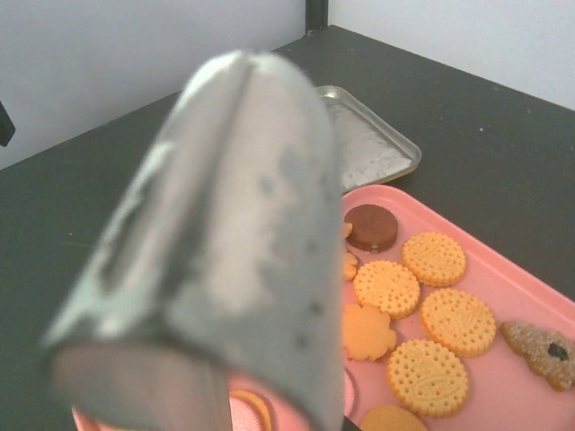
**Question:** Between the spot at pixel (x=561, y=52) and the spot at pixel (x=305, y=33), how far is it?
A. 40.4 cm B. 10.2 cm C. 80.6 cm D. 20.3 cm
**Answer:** A.

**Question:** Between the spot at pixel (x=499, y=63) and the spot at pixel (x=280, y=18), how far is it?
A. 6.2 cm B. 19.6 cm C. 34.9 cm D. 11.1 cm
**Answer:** C.

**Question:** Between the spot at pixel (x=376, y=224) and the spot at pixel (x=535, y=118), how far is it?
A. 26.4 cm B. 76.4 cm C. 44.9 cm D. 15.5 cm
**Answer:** A.

